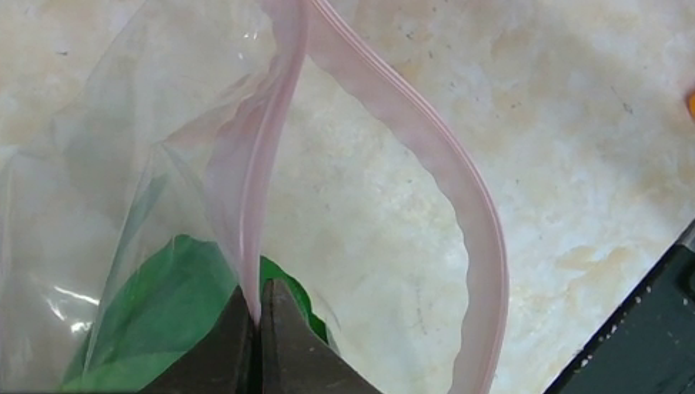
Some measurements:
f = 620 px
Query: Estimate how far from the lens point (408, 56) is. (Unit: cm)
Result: roughly 40.3 cm
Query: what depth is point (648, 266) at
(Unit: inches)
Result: roughly 17.1 in
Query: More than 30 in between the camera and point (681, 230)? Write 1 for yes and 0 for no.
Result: 0
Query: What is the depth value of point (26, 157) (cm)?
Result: roughly 34.0 cm
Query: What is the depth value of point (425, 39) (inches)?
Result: roughly 16.0 in
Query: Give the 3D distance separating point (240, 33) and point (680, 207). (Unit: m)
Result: roughly 0.313 m
